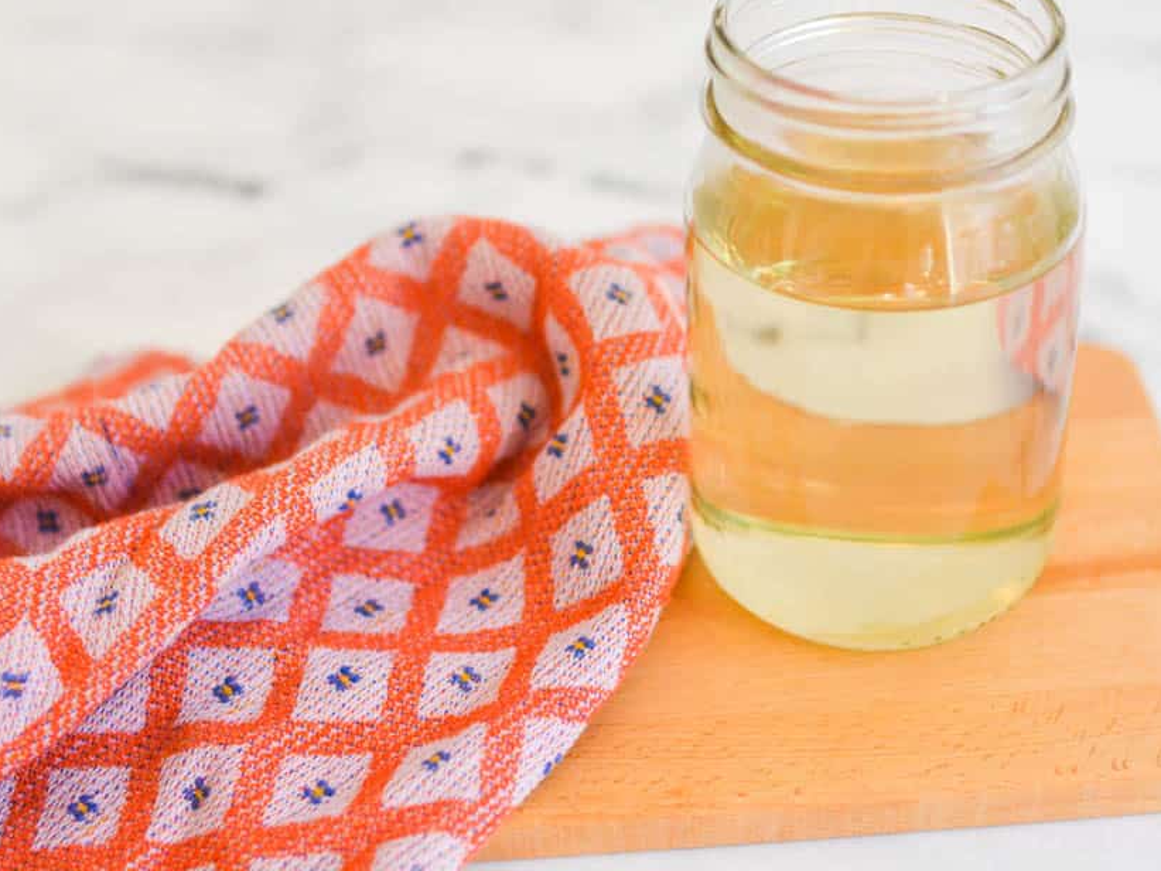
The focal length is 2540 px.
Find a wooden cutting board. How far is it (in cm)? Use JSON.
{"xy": [956, 707], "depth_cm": 53.2}
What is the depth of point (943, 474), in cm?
52.7
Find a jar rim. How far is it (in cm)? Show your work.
Pixel: (939, 102)
Edges: (712, 30), (1064, 30)
Span in the image = 1064 - 712 = 352 px
Physical span ≈ 6.9 cm
Depth = focal length * physical span / span in the image = 2540 * 6.9 / 352 = 49.8 cm
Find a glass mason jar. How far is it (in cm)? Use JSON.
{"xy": [881, 293], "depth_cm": 50.6}
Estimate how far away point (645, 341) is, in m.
0.567
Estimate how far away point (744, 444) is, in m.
0.535
